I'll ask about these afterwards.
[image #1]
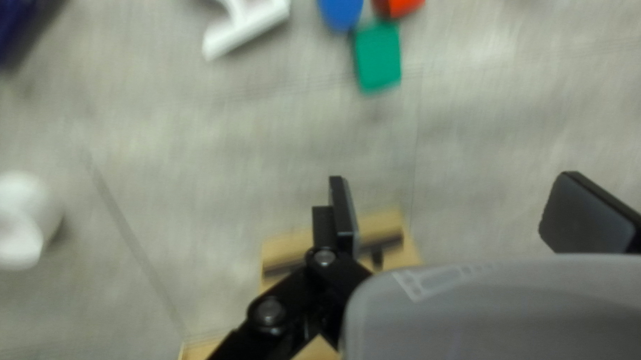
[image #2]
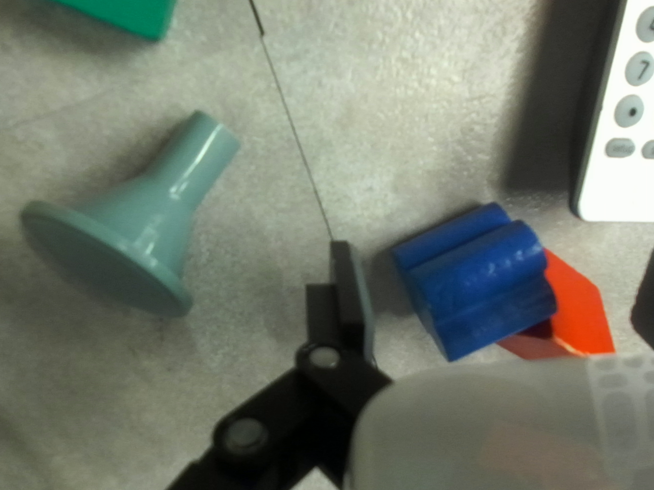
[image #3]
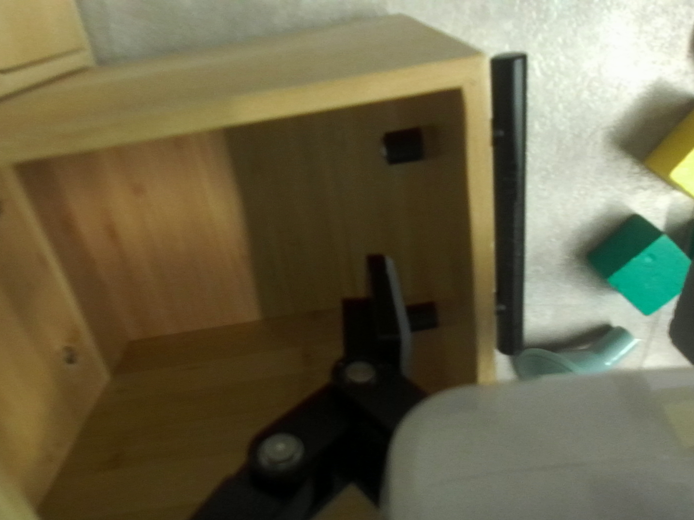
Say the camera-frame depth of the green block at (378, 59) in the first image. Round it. 26 cm.
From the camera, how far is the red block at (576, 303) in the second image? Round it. 19 cm.
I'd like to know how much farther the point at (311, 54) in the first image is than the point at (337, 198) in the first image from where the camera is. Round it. 16 cm.
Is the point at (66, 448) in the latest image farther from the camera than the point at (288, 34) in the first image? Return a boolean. False
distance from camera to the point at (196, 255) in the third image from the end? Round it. 42 cm.
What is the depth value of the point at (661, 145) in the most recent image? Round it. 27 cm.
